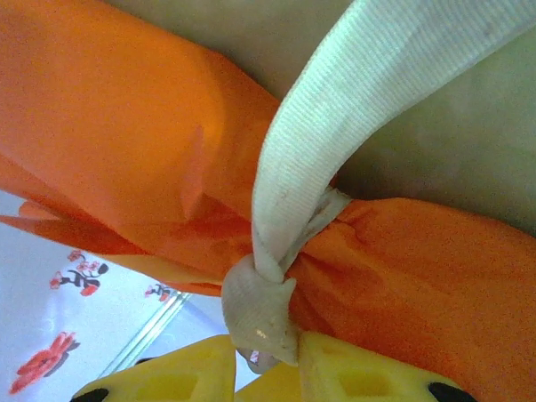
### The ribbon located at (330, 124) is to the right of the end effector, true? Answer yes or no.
Yes

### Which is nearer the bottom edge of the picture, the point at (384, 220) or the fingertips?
The fingertips

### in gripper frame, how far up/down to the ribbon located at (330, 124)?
5.8 cm up

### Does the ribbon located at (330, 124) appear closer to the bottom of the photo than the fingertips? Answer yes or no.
No

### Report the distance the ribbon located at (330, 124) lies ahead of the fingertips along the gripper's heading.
1 centimeter

